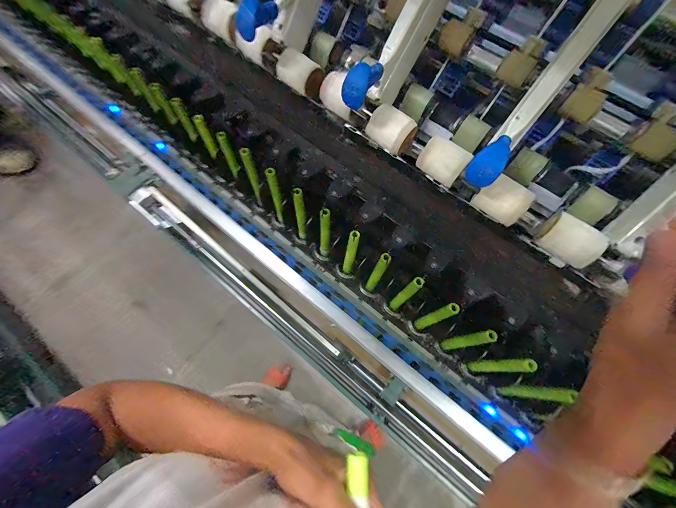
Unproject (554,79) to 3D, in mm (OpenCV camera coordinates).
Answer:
(176, -142, 234)

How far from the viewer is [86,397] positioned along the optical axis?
12.33 inches

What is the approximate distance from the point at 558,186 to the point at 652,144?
0.251 feet

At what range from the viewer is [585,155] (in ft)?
0.988

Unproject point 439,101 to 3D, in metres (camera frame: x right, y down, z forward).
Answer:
(0.122, -0.182, 0.344)

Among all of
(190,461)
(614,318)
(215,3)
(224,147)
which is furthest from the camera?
(224,147)

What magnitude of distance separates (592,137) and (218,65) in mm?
578

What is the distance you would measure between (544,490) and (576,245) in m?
0.243

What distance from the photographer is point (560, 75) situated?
9.13 inches

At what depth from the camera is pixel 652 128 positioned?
270 millimetres

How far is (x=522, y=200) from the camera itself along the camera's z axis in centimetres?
27.9

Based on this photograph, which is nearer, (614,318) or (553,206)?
(614,318)

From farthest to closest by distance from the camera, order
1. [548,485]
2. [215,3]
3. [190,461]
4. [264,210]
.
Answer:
[264,210] → [215,3] → [190,461] → [548,485]

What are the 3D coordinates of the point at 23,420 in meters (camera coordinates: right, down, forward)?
(-0.276, 0.145, 0.252)

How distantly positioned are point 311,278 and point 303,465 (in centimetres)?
48.3

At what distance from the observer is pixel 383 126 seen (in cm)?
30.9

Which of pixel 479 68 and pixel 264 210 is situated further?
pixel 264 210

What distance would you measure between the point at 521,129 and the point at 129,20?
0.745 meters

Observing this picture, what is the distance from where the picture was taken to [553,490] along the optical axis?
0.737ft

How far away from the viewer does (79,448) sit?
277 millimetres

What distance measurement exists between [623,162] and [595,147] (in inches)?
1.17

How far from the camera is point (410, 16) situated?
0.864 ft

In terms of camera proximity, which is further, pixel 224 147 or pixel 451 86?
pixel 224 147
